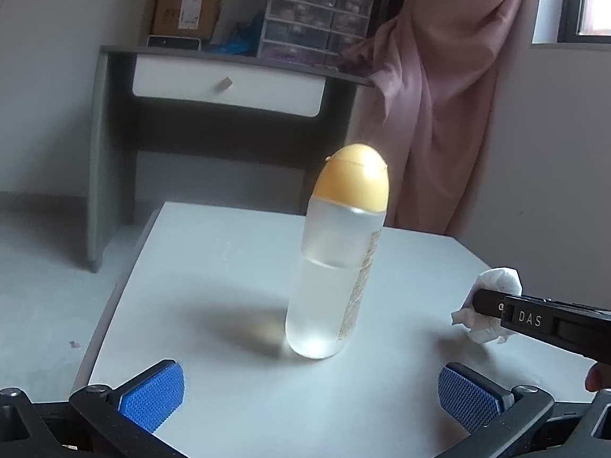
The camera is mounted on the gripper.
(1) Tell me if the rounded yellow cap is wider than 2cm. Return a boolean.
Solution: true
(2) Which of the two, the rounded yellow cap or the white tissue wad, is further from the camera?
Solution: white tissue wad
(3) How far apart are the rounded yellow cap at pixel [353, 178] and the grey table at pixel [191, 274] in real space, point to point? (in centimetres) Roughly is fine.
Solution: 18
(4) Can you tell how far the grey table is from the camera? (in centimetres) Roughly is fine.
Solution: 32
